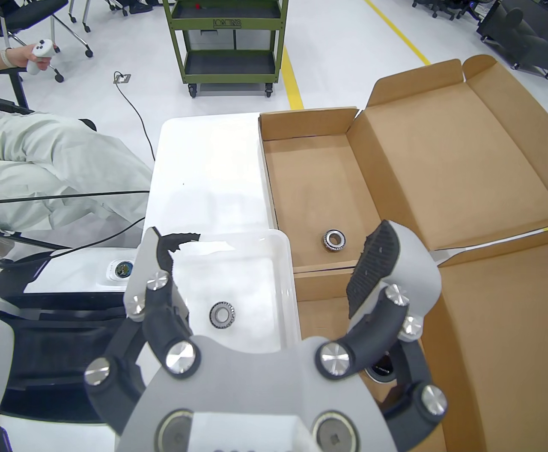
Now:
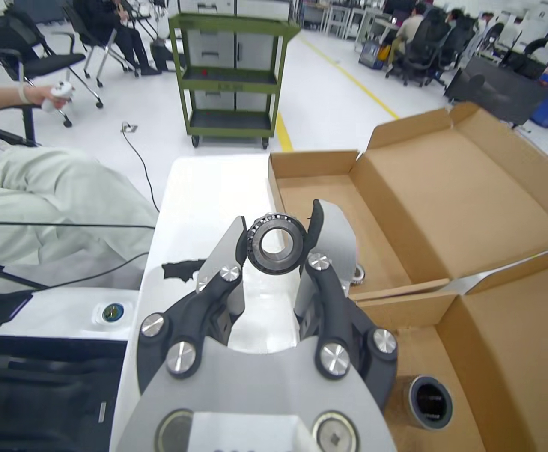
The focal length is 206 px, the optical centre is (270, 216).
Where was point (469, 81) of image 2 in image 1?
[506, 16]
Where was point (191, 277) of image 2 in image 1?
[178, 249]
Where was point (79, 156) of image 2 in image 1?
[69, 123]
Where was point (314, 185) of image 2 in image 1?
[307, 147]
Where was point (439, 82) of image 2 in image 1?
[473, 15]
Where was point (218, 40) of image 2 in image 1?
out of view
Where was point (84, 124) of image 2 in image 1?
[76, 77]
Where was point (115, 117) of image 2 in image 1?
[107, 67]
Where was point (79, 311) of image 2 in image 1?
[95, 269]
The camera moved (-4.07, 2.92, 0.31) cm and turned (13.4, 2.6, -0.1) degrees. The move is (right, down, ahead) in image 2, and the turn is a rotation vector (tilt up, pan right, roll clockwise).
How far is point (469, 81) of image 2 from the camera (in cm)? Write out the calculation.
Same point in image 1: (506, 16)
Lens distortion: too large to triangulate
Estimated depth: about 234.7 cm
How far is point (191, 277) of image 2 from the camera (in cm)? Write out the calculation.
Same point in image 1: (178, 249)
Lens distortion: small
Corrected for the turn = (178, 249) rotated by (-13.4, -2.6, 0.1) degrees = (159, 303)
Disparity in x = 159 - 191 = -32 px
Pixels from centre = 159 - 270 = -111 px
Depth = (focal length * move right - pixels from centre * move ahead) / disparity = (206 * (-4.07) - (-111) * 0.31) / (-32) = (-838.42 - (-34.41)) / (-32) = -804.01 / (-32) = 25.1 cm
